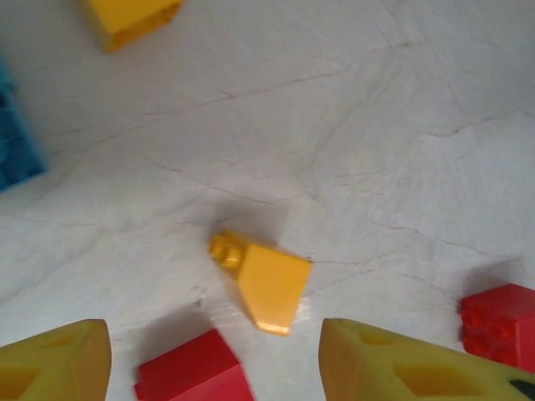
- How far is the yellow slope lego at (264, 280) from the end of the gripper fingers? A rough figure will do. Write numbers in words.
- three inches
- How far is the red lego at (197, 395) from the end of the gripper fingers? A rough figure will do. Write numbers in words.
- three inches
